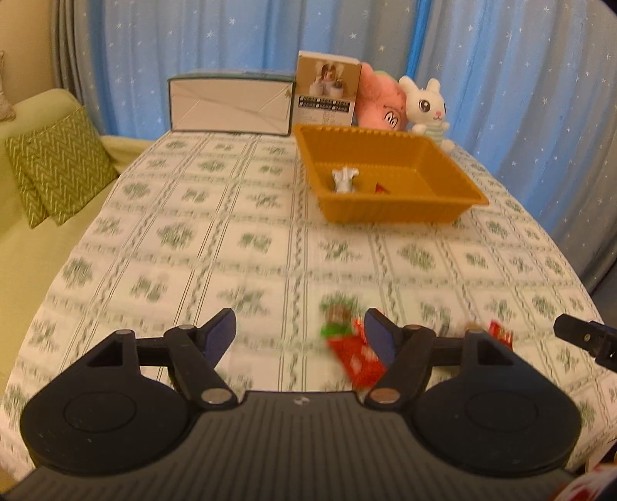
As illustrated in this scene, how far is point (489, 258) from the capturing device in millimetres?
362

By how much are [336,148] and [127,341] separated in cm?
46.7

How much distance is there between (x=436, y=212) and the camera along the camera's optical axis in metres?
0.379

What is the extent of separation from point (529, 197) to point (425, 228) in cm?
79.0

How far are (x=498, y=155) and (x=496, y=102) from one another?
0.640ft

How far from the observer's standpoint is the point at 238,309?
0.871ft

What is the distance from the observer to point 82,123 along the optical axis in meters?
0.850

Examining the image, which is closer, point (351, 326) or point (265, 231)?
point (351, 326)

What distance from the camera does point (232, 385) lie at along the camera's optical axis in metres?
0.208

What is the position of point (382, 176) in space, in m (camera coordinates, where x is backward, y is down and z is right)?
(-0.488, -0.119, 0.144)

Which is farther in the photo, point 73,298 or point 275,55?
point 275,55

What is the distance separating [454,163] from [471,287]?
233mm

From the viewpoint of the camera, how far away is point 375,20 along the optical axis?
1.999ft

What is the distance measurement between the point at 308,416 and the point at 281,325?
20.9 centimetres

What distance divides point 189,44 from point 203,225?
850 millimetres

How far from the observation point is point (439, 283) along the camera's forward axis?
31.7cm

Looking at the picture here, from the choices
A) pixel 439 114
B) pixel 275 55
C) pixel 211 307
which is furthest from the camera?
pixel 275 55

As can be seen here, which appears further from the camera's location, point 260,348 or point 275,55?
point 275,55

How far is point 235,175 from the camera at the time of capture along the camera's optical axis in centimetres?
44.2

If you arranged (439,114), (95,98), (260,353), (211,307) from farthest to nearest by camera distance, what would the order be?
(95,98) → (439,114) → (211,307) → (260,353)

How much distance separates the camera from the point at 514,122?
70.3 centimetres

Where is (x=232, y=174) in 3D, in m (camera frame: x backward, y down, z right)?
(-0.443, -0.110, -0.110)

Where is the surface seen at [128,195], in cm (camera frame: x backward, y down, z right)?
(-37.9, -7.3, -26.3)
